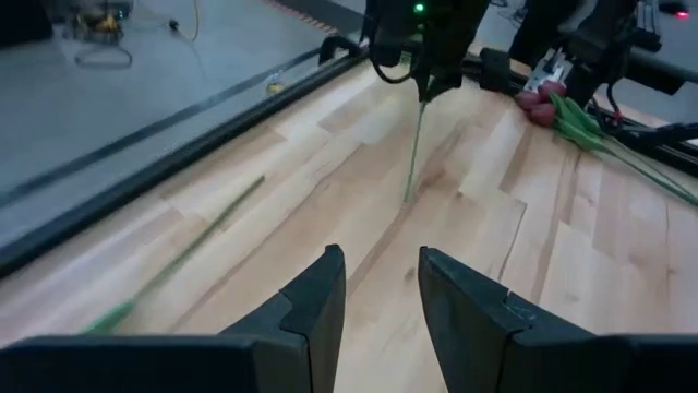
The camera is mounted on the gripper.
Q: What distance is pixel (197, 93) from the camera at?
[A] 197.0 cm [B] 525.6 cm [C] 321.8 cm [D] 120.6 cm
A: A
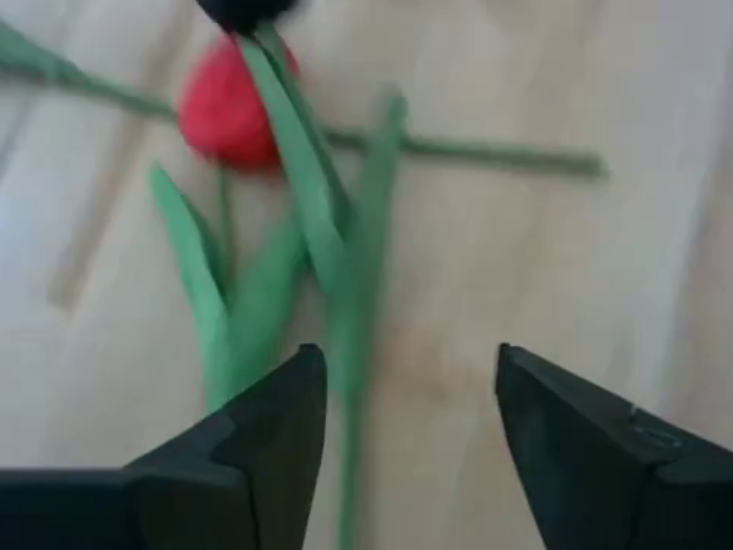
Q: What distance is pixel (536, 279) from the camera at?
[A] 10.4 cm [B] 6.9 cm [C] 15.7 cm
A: C
